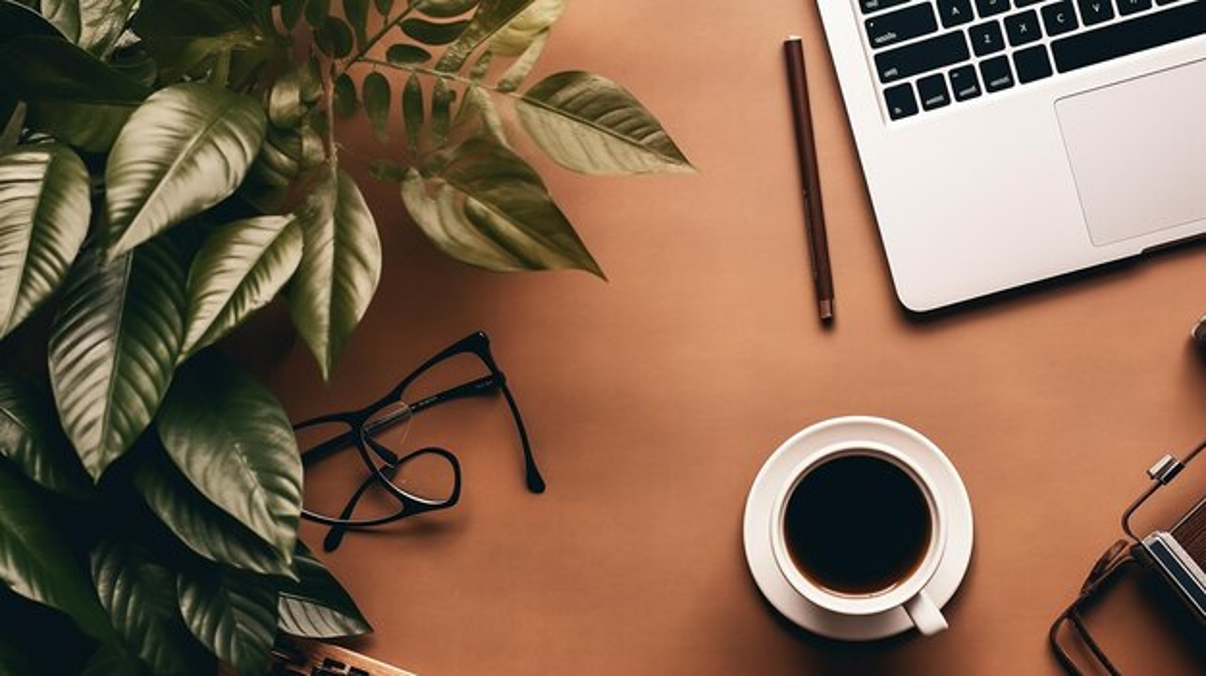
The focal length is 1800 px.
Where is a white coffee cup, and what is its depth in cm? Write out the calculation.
Position in the image: (891, 594)
Endpoints: (806, 457), (931, 634)
Size in pixels = √((931 - 806)² + (634 - 457)²) = 217 px
Physical size ≈ 11.8 cm
Distance = focal length × physical size / size in pixels = 1800 × 11.8 / 217 = 97.9 cm
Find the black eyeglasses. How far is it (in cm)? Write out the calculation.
Position in the image: (388, 453)
Endpoints: (303, 509), (505, 382)
Size in pixels = √((505 - 303)² + (509 - 382)²) = 239 px
Physical size ≈ 14.6 cm
Distance = focal length × physical size / size in pixels = 1800 × 14.6 / 239 = 110.0 cm
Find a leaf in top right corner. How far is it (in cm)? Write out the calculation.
Position in the image: (598, 128)
Endpoints: (521, 97), (694, 170)
Size in pixels = √((694 - 521)² + (170 - 97)²) = 188 px
Physical size ≈ 10.1 cm
Distance = focal length × physical size / size in pixels = 1800 × 10.1 / 188 = 96.7 cm
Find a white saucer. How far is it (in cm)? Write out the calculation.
Position in the image: (775, 482)
Endpoints: (754, 576), (958, 474)
Size in pixels = √((958 - 754)² + (576 - 474)²) = 228 px
Physical size ≈ 13.2 cm
Distance = focal length × physical size / size in pixels = 1800 × 13.2 / 228 = 104.2 cm
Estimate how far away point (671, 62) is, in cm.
109.0
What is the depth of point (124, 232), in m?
0.84
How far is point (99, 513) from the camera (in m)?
1.02
